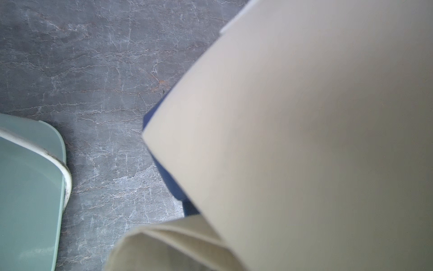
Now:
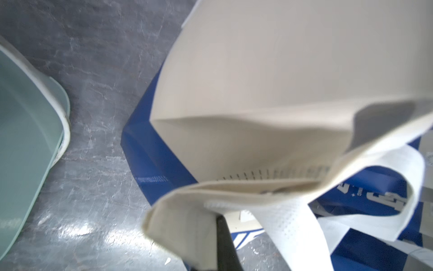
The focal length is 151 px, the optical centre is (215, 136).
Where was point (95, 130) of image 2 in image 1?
[96, 157]
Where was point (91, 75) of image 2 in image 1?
[78, 105]
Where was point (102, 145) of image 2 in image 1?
[107, 169]
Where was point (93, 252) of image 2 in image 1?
out of view
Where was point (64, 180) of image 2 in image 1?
[83, 211]
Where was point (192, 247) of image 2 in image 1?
moved
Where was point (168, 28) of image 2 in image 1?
[137, 28]
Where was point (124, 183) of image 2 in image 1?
[138, 200]
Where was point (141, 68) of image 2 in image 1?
[122, 80]
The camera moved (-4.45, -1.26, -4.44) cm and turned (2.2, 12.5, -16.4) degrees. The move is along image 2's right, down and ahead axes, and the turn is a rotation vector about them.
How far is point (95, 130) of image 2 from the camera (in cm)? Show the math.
Same point in image 1: (96, 157)
Lens distortion: small
Corrected for the turn = (96, 157) rotated by (-2.2, -12.5, 16.4) degrees = (28, 120)
Parallax in x = 28 - 95 = -67 px
Pixels from centre = 28 - 215 = -187 px
Depth = (focal length * move right - pixels from centre * move ahead) / parallax = (151 * (-4.45) - (-187) * (-4.44)) / (-67) = (-671.95 - 830.28) / (-67) = -1502.23 / (-67) = 22.4 cm
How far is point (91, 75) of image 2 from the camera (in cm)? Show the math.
Same point in image 1: (78, 105)
Lens distortion: small
Corrected for the turn = (78, 105) rotated by (-2.2, -12.5, 16.4) degrees = (24, 52)
Parallax in x = 24 - 91 = -67 px
Pixels from centre = 24 - 215 = -191 px
Depth = (focal length * move right - pixels from centre * move ahead) / parallax = (151 * (-4.45) - (-191) * (-4.44)) / (-67) = (-671.95 - 848.04) / (-67) = -1519.99 / (-67) = 22.7 cm
